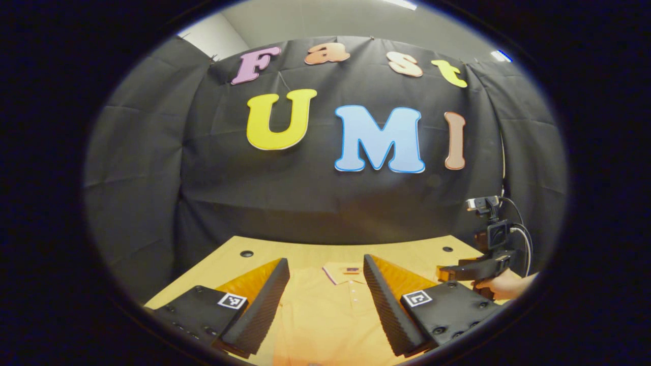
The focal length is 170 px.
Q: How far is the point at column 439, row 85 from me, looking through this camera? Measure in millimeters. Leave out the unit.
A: 531
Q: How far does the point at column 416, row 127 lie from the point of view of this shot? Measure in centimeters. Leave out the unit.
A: 58.9
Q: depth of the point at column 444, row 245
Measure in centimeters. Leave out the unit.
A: 57.7
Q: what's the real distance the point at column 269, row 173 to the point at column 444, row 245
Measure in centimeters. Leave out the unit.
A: 90.1
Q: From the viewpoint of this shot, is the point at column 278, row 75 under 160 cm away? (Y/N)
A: Y
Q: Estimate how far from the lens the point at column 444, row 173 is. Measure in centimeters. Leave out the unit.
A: 60.3
